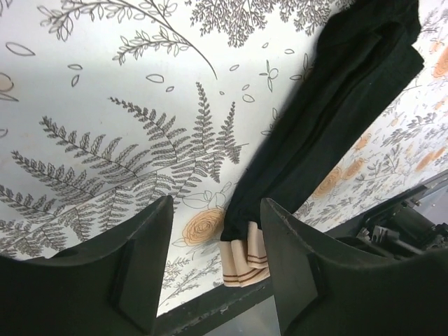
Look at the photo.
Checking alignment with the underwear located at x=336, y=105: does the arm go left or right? right
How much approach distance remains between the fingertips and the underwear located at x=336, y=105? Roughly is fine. 7 cm
